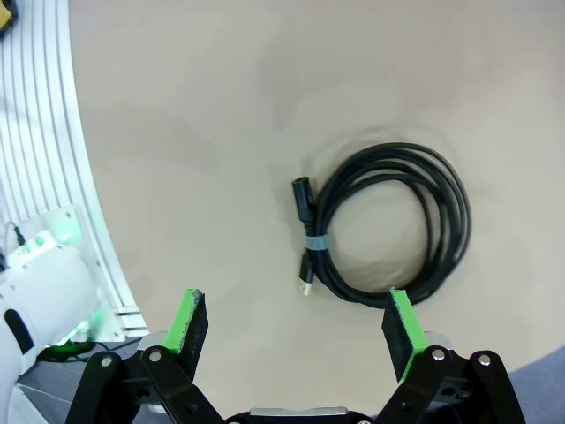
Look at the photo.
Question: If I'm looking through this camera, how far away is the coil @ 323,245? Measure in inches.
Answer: about 10 inches

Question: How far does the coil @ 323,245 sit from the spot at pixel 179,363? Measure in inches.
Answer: about 6 inches

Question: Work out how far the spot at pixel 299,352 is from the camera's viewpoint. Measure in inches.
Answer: about 12 inches

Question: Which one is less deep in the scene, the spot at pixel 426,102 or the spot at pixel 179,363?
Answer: the spot at pixel 179,363

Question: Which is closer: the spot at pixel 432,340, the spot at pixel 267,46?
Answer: the spot at pixel 432,340

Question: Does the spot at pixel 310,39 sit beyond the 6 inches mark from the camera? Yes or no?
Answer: yes

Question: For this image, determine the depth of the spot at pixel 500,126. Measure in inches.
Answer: about 9 inches

